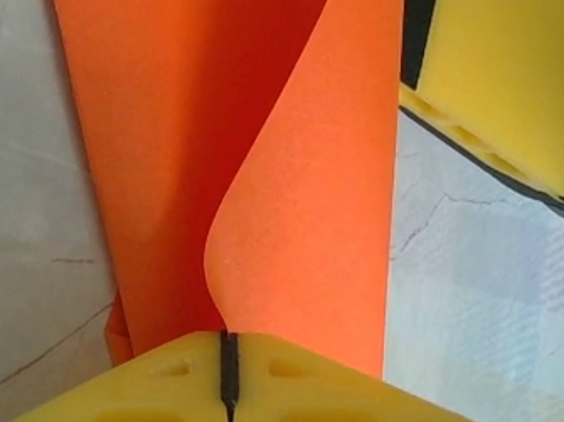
How far apart are the fingertips and the orange paper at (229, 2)? Round it. Don't use digits. -> five centimetres
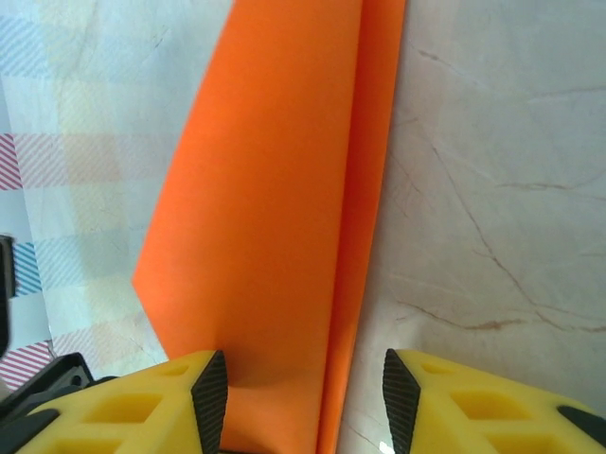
How far apart are the fingertips and the orange paper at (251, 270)? Round it. Don't use digits. -> three centimetres
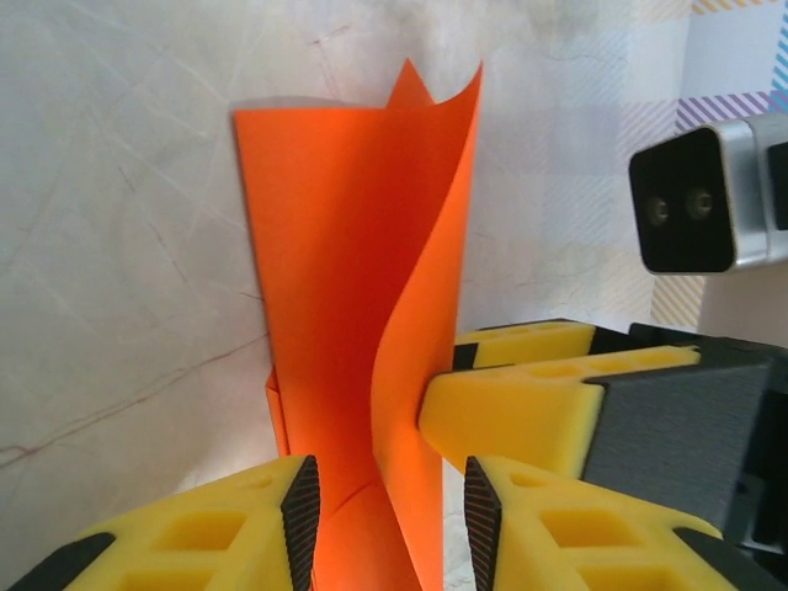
How far apart are the fingertips and the orange paper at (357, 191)? Round it. Don't use digits. -> seven centimetres
